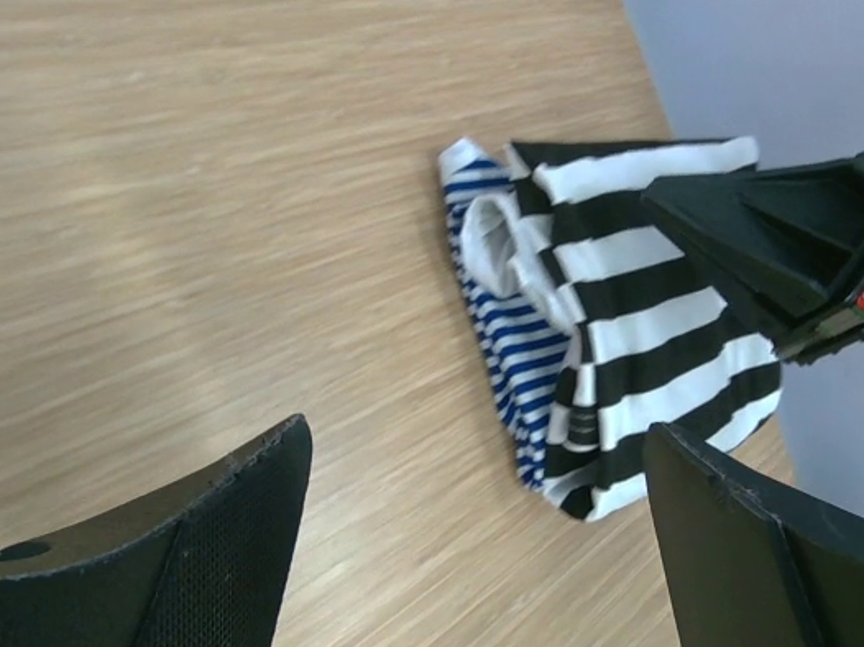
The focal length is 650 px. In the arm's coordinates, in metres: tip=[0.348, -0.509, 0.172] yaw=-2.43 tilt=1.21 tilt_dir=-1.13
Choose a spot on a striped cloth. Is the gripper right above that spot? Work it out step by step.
Striped cloth: pixel (523, 350)
Where the gripper would land: (274, 475)
Gap right in the image ~ 0.111 m
Gap up in the image ~ 0.064 m
Image right, in the arm's axes = (cos(yaw), sin(yaw)) = (cos(-2.43), sin(-2.43)) = (-0.757, -0.653)
Image up, in the arm's axes = (-sin(yaw), cos(yaw)) = (0.653, -0.757)
Move = gap right * image right + gap up * image up = 0.111 * (-0.757, -0.653) + 0.064 * (0.653, -0.757) = (-0.042, -0.121) m
New position = tip + move = (0.348, -0.509) + (-0.042, -0.121) = (0.306, -0.630) m
Length of the move = sqrt((-0.042)**2 + (-0.121)**2) = 0.128 m
Lined up (within 0.02 m)? 0.128 >= 0.02, so no
